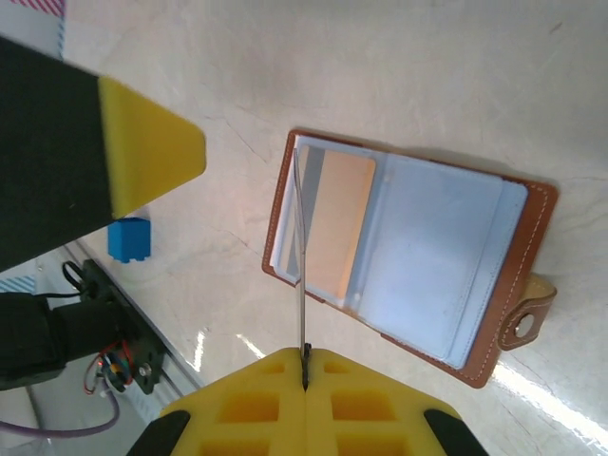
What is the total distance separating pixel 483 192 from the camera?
172mm

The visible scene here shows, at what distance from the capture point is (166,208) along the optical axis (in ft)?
1.202

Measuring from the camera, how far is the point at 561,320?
0.164 metres

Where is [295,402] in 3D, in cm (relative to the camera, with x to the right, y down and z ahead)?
(-0.1, 3.0, 6.5)

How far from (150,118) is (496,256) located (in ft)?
0.507

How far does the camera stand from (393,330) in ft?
0.677

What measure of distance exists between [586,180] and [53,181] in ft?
0.623

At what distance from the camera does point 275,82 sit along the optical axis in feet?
0.856

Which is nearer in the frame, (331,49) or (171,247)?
(331,49)

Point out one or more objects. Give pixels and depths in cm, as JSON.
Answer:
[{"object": "open card holder", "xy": [418, 247], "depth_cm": 19.3}, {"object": "blue block", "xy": [129, 239], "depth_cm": 37.9}]

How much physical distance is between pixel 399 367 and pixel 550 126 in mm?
147

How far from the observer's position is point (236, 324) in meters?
0.313

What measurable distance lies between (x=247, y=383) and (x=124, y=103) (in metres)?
0.073

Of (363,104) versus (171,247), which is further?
(171,247)

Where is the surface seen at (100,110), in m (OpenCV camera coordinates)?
(-0.049, -0.029, 0.090)

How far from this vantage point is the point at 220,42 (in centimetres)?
29.4

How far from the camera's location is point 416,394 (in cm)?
6.7
